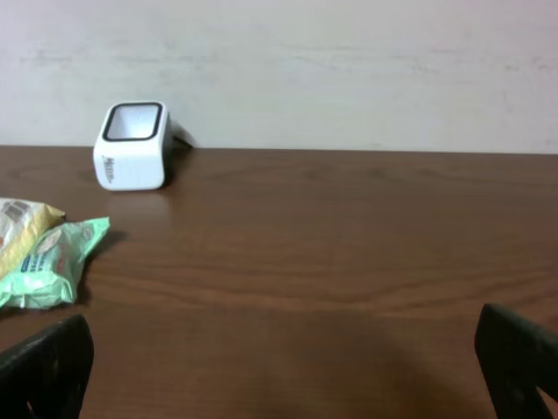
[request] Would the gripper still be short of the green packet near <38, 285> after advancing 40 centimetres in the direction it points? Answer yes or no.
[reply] No.
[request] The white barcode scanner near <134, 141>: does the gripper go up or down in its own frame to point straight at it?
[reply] Down.
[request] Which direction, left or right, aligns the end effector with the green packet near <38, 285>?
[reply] Left.
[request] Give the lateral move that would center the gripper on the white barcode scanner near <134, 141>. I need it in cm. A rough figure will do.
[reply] 18 centimetres to the left.
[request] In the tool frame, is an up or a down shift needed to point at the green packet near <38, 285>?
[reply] Down.
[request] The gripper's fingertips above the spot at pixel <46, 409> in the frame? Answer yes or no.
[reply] Yes.
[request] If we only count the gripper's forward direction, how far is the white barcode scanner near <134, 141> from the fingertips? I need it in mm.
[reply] ~395 millimetres.
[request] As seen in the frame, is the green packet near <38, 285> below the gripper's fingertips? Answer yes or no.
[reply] No.
